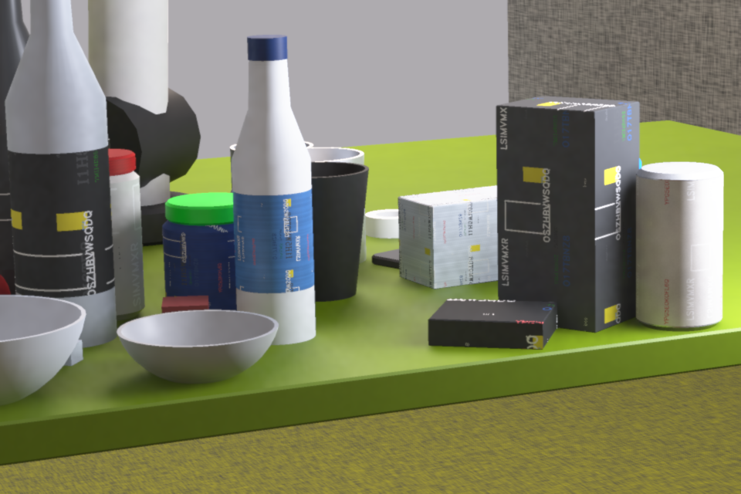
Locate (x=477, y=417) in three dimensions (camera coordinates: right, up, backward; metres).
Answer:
(0.203, -0.323, -3.941)

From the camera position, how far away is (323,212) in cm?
169.8

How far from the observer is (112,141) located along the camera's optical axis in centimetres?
196.6

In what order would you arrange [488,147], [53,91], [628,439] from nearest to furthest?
[53,91]
[488,147]
[628,439]

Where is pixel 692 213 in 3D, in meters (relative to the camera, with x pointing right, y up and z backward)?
(0.243, 0.025, -1.567)

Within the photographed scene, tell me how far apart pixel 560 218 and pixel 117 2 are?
1.869 ft

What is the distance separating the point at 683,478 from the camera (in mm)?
3530

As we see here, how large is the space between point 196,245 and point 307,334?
114 millimetres

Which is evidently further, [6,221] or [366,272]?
[366,272]

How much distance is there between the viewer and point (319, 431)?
152.45 inches

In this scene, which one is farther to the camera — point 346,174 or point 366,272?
point 366,272

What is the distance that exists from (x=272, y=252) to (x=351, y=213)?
0.535 ft

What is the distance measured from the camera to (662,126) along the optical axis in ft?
8.921

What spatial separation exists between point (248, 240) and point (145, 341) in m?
0.116

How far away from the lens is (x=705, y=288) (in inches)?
62.28

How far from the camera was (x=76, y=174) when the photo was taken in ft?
5.109

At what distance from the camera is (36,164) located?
1.553 metres
